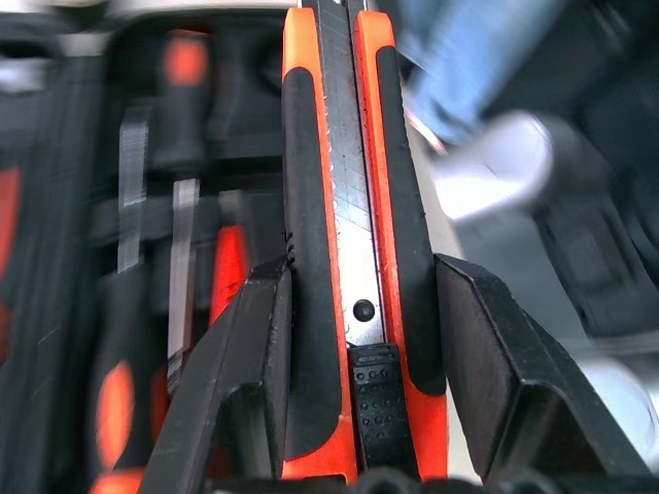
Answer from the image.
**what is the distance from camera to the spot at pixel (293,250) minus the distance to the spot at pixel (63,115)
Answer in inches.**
-3.2 in

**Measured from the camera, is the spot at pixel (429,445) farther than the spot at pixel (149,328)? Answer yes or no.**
no

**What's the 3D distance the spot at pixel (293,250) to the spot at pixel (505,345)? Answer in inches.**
2.1 in

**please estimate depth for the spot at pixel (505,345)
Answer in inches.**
2.5 in

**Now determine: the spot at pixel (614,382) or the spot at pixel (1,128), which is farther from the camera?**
the spot at pixel (614,382)

